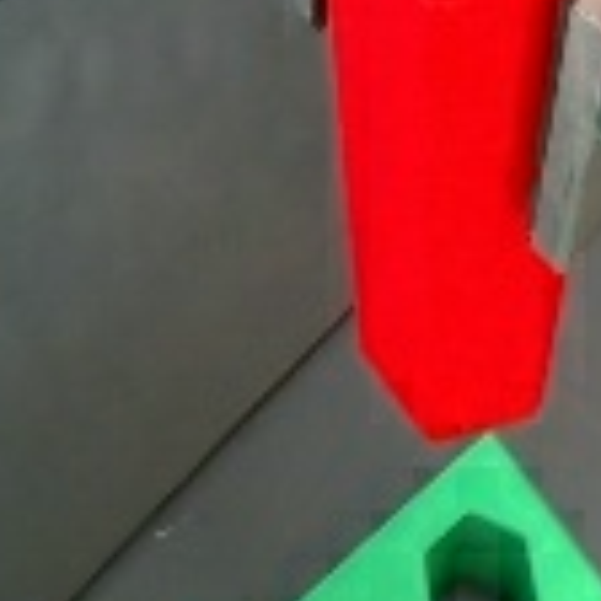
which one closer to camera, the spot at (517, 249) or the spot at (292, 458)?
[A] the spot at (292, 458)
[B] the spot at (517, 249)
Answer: B
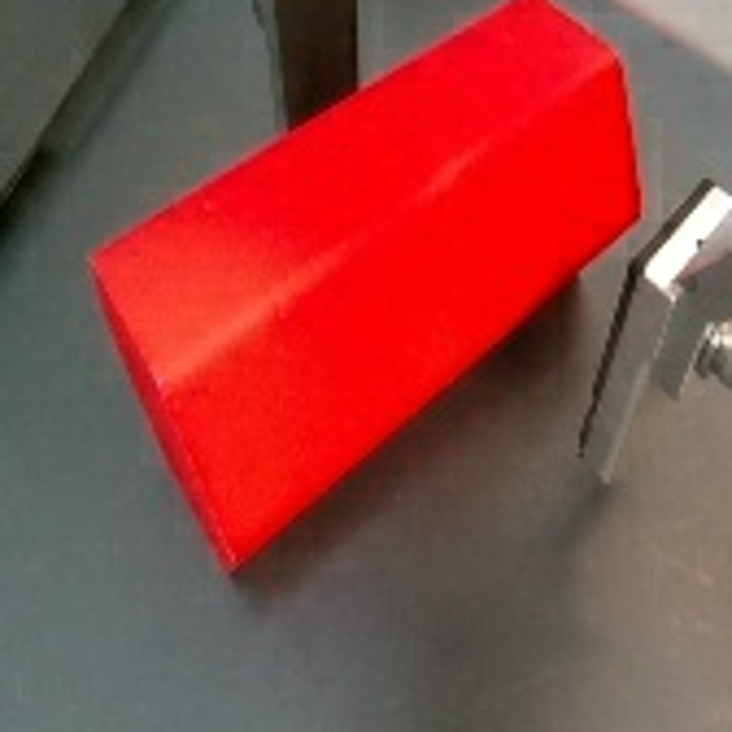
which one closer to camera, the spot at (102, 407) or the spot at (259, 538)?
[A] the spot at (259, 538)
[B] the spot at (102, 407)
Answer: A
